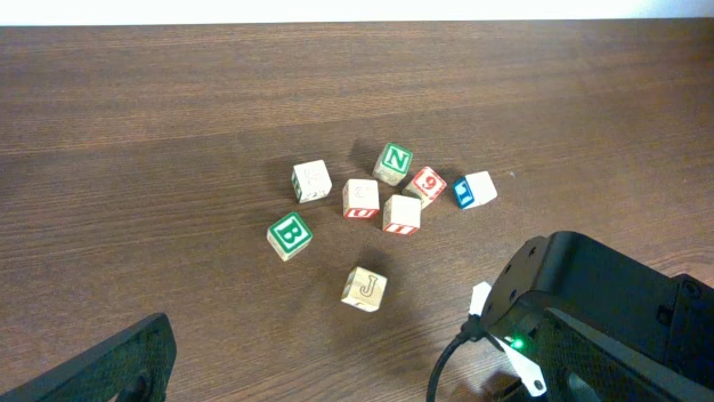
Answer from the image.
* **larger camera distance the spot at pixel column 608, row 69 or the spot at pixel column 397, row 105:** the spot at pixel column 608, row 69
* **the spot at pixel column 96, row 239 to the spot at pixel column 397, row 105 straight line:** 0.346 meters
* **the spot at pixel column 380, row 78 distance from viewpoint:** 0.469 meters
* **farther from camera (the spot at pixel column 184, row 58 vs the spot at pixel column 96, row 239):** the spot at pixel column 184, row 58
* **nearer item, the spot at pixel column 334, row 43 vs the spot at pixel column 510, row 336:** the spot at pixel column 510, row 336
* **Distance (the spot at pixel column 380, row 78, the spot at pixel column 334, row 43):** 0.073 meters
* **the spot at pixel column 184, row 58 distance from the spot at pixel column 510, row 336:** 0.414 meters
